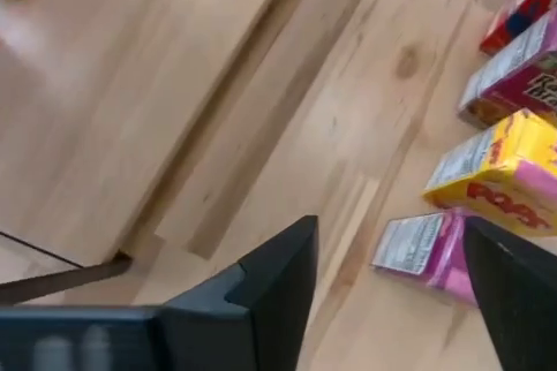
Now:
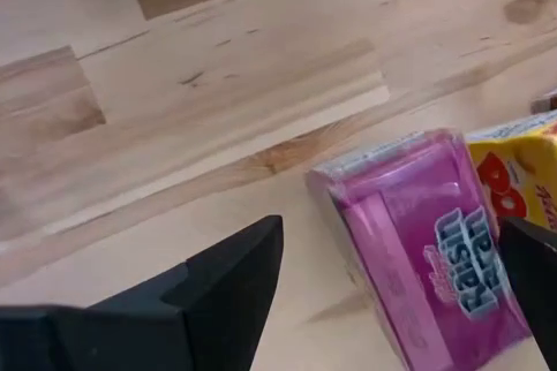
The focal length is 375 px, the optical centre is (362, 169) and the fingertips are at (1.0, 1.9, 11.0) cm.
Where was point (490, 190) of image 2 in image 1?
[484, 197]
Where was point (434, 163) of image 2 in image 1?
[462, 231]
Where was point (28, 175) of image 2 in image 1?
out of view
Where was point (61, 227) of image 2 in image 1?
out of view
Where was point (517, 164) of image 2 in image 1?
[488, 181]
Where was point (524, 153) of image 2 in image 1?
[488, 177]
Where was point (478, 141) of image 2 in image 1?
[457, 180]
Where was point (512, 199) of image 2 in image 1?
[501, 196]
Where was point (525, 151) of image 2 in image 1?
[488, 176]
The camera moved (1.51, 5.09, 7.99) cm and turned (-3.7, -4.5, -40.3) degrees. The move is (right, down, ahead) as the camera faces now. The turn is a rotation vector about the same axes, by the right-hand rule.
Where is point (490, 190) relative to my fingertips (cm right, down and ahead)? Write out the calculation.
Same point in image 1: (484, 197)
Lens distortion: small
Corrected for the turn = (484, 197) rotated by (3.7, 4.5, 40.3) degrees = (474, 258)
Parallax in y = 258 - 190 = 68 px
Pixels from centre = 258 - 169 = 89 px
Depth = (focal length * move down - pixels from centre * move ahead) / parallax = (375 * 5.09 - 89 * 7.99) / 68 = (1908.75 - 711.11) / 68 = 1197.64 / 68 = 17.6 cm
Right of the camera = (x - centre x) * depth / focal length = (490 - 362) * 17.6 / 375 = 6.0 cm
Down from the camera = (y - centre y) * depth / focal length = (190 - 169) * 17.6 / 375 = 1.0 cm
From the fingertips = (right, down, depth) - fingertips = (6.0, 1.0, 17.6) - (1.0, 1.9, 11.0) = (5.0, -0.9, 6.6) cm
Would closing now pinch that exact spot? no
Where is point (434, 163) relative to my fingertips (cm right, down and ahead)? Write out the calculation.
Same point in image 1: (462, 231)
Lens distortion: small
Corrected for the turn = (462, 231) rotated by (3.7, 4.5, 40.3) degrees = (434, 269)
Parallax in y = 269 - 163 = 106 px
Pixels from centre = 269 - 169 = 100 px
Depth = (focal length * move down - pixels from centre * move ahead) / parallax = (375 * 5.09 - 100 * 7.99) / 106 = (1908.75 - 799) / 106 = 1109.75 / 106 = 10.5 cm
Right of the camera = (x - centre x) * depth / focal length = (434 - 362) * 10.5 / 375 = 2.0 cm
Down from the camera = (y - centre y) * depth / focal length = (163 - 169) * 10.5 / 375 = -0.2 cm
From the fingertips = (right, down, depth) - fingertips = (2.0, -0.2, 10.5) - (1.0, 1.9, 11.0) = (1.0, -2.1, -0.5) cm
Would closing now pinch that exact spot? no
